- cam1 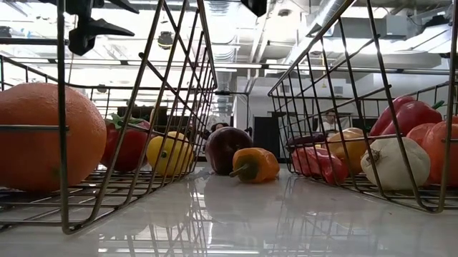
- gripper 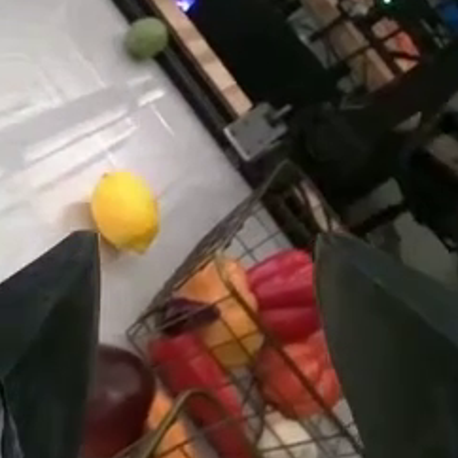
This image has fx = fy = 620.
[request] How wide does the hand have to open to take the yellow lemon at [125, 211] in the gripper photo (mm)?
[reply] Around 57 millimetres, I'd say.
